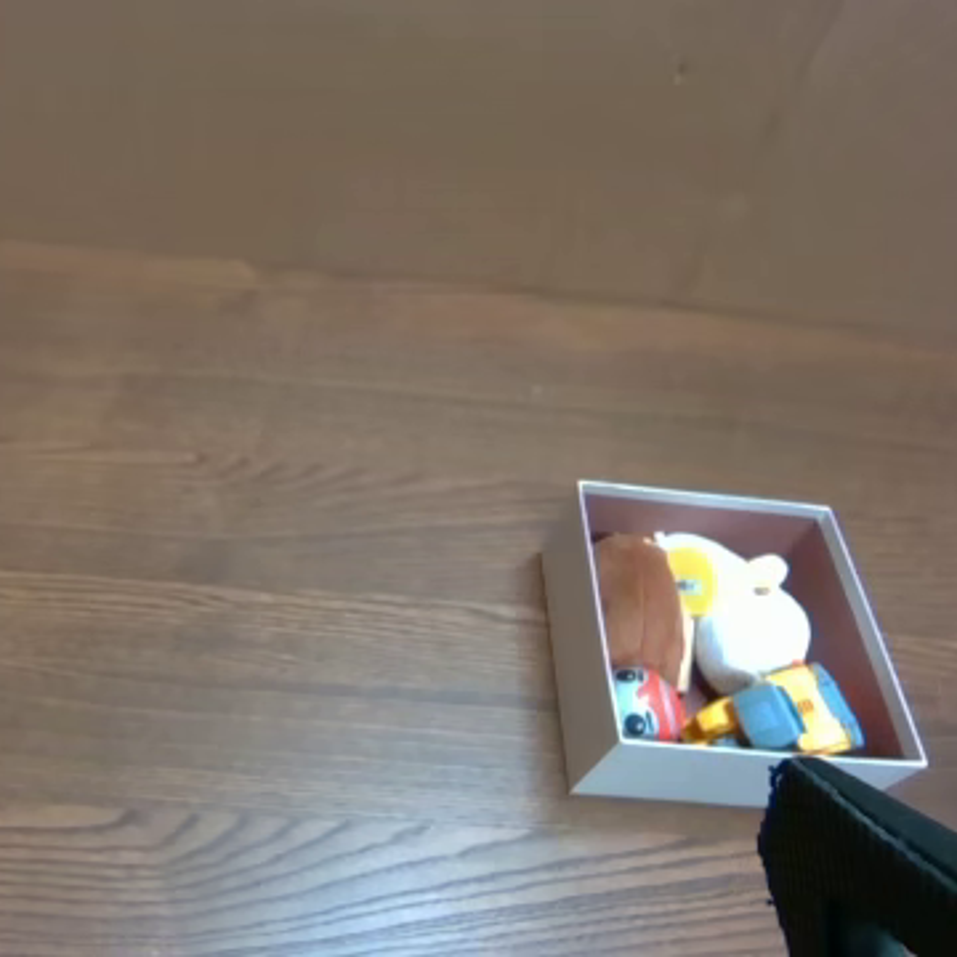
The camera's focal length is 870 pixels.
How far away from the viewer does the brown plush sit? about 22.5 inches
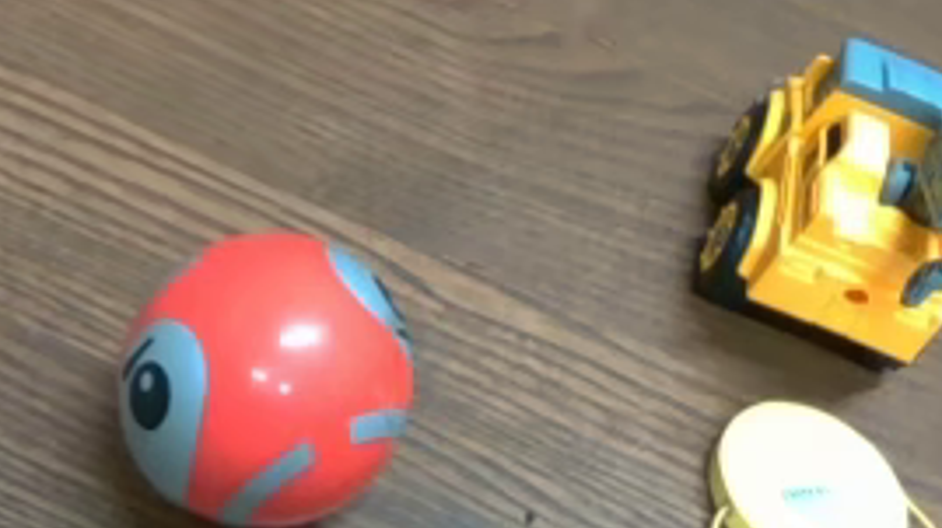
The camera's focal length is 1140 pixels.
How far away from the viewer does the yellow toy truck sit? about 11.6 inches
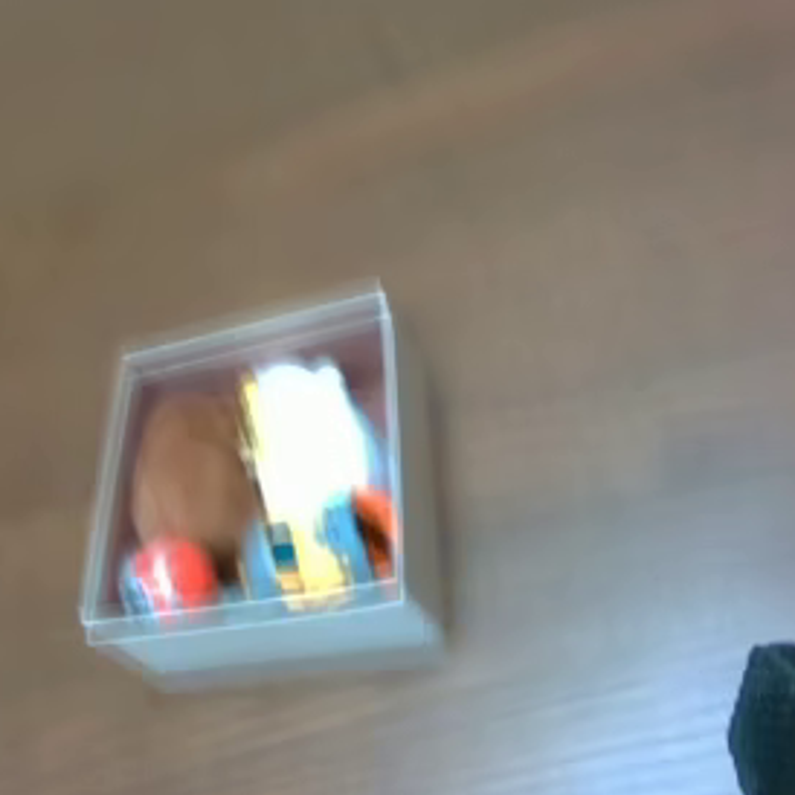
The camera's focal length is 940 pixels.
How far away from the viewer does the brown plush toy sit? about 23.1 inches
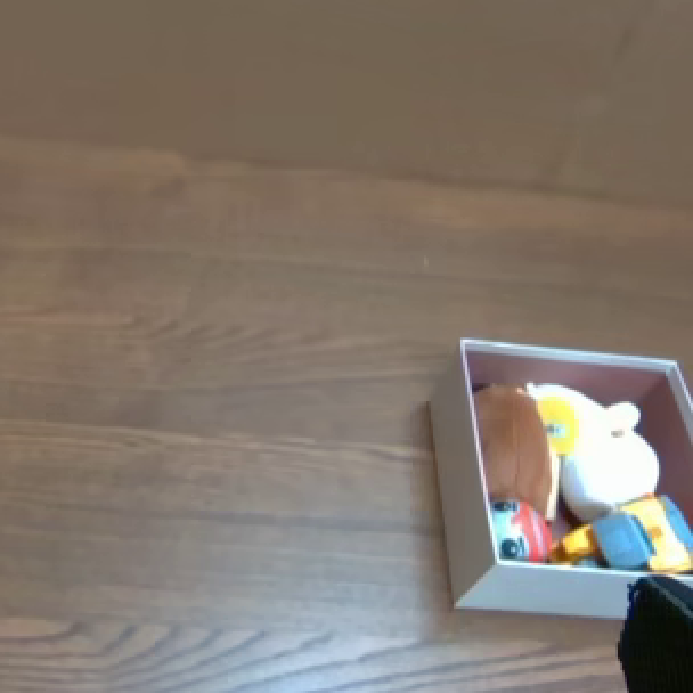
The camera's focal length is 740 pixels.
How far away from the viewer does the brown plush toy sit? about 22.1 inches
